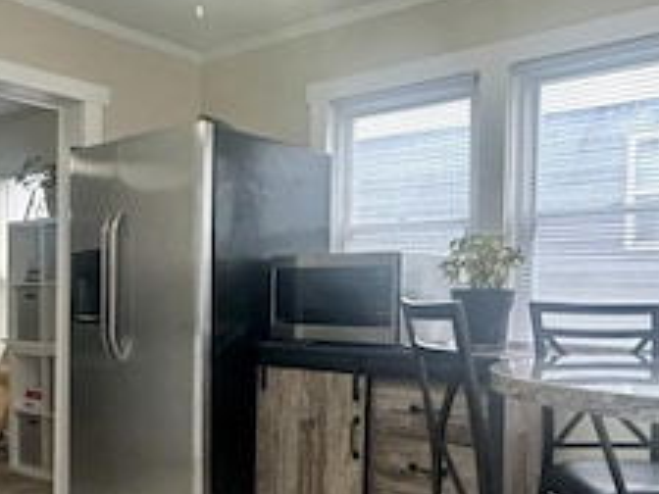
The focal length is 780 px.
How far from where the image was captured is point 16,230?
505cm

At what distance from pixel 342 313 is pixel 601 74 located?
1.43 m

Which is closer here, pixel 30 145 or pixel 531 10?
pixel 531 10

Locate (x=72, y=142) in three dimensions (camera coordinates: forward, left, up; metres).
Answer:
(3.98, 1.31, 0.51)

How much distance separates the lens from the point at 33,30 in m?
3.76

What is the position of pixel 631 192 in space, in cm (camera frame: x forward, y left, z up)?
(317, -119, 20)

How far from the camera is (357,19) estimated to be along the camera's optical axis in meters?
3.96

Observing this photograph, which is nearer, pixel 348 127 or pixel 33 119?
pixel 348 127

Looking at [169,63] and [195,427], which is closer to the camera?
[195,427]

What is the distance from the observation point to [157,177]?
3.29m

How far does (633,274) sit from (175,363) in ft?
6.18

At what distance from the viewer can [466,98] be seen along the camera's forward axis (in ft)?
12.0

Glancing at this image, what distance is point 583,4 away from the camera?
3283 mm

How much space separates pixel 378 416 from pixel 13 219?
3.82 meters

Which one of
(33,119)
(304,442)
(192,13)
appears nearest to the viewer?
(304,442)

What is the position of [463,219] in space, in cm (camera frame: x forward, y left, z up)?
(360, -60, 11)

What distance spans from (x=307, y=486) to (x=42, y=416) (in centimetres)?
229

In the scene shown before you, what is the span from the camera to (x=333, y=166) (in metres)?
3.96

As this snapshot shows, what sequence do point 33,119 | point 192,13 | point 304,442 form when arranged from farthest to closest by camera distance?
point 33,119 > point 192,13 > point 304,442

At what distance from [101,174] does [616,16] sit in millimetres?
2256

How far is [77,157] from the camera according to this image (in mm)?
3665

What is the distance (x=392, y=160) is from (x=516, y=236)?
0.77 meters

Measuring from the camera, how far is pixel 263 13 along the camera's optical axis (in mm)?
3995
